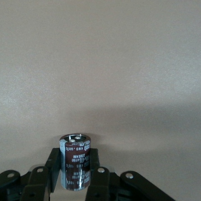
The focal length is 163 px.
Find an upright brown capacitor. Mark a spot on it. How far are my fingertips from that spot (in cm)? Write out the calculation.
Where the fingertips would meet: pixel (74, 163), depth ≈ 16.4 cm
Upright brown capacitor: pixel (74, 168), depth ≈ 14.6 cm
Ahead = object depth - fingertip depth = 14.6 - 16.4 = -1.8 cm
Right of the fingertips ≈ 0.1 cm
Down from the fingertips ≈ -0.3 cm
Straight-line distance = √(ahead² + right² + down²) = √((-1.8)² + 0.1² + (-0.3)²) = 1.8 cm
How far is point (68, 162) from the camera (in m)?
0.147
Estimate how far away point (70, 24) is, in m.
0.185
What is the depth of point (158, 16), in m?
0.185
